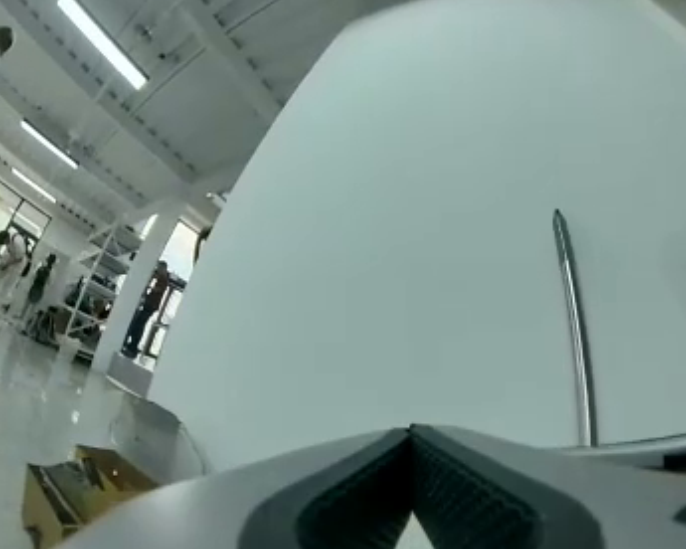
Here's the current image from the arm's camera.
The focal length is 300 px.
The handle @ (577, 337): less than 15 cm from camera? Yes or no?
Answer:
no
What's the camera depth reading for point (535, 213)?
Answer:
Looks like 39.5 cm.
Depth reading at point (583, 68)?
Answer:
Estimated at 49.1 cm.
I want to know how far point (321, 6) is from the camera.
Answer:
Roughly 196.5 cm.
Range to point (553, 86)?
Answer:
Maybe 50.8 cm.
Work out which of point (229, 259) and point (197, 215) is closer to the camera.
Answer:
The nearer one is point (229, 259).
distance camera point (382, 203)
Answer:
It's 58.0 cm away.
